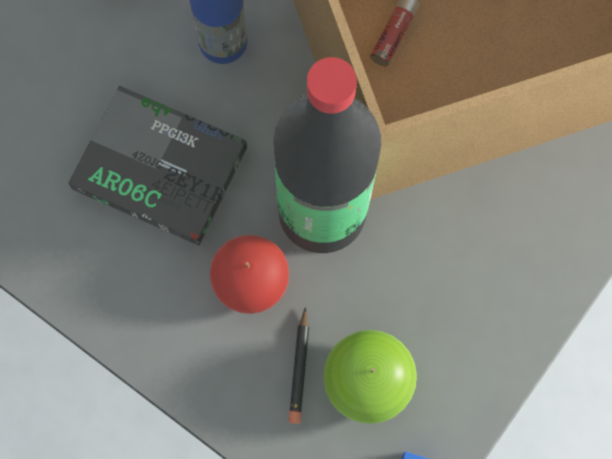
further back: the pen at (299, 370) or the bottle at (325, 161) ... the pen
front-most of point (513, 323), point (316, 133) ... point (316, 133)
the box at (158, 164) depth (from camera) ... 974 mm
point (382, 177) depth from viewpoint ... 933 mm
camera depth of point (10, 214) ... 984 mm
depth reading for point (36, 280) ... 970 mm
point (513, 323) ↔ the bottle at (325, 161) distance ... 281 mm
point (550, 179) z-depth ... 995 mm
